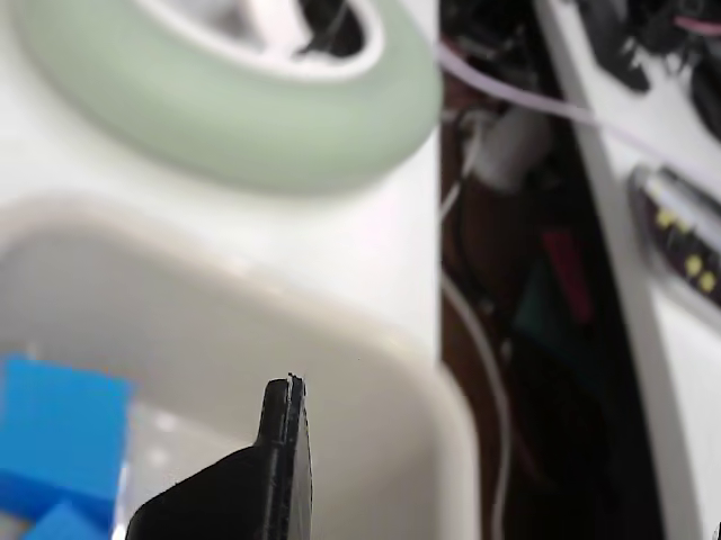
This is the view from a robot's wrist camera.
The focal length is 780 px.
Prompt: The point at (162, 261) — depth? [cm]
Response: Approximately 28.0 centimetres.

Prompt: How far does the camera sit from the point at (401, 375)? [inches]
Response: Estimated at 12.1 inches.

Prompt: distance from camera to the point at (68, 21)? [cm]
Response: About 36.1 centimetres.

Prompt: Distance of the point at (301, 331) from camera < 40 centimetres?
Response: yep

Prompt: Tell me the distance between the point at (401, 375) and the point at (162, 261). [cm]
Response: It comes to 10.4 centimetres.

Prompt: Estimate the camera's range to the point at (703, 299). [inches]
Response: The depth is 25.1 inches.

